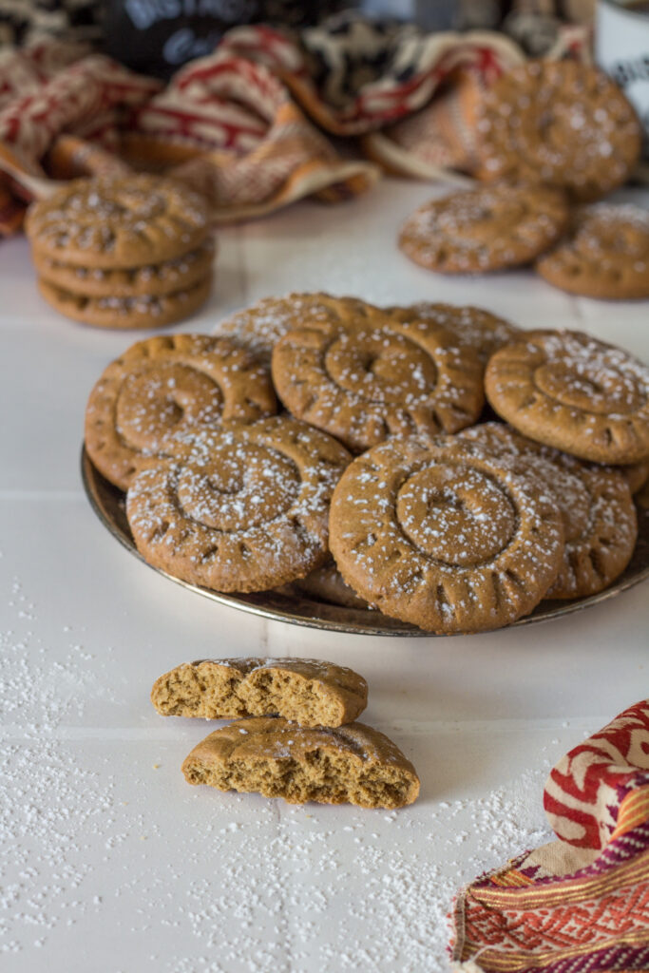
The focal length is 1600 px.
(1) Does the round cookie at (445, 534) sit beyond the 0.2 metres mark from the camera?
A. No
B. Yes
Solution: B.
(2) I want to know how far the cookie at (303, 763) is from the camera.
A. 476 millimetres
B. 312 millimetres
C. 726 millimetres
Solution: A.
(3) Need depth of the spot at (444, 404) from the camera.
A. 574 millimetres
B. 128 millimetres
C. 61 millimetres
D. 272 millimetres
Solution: A.
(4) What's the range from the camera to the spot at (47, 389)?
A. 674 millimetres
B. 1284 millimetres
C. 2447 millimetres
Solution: A.
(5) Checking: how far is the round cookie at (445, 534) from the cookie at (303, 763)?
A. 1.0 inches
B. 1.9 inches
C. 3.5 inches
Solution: C.
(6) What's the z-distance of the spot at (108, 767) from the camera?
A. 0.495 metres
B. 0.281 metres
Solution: A.
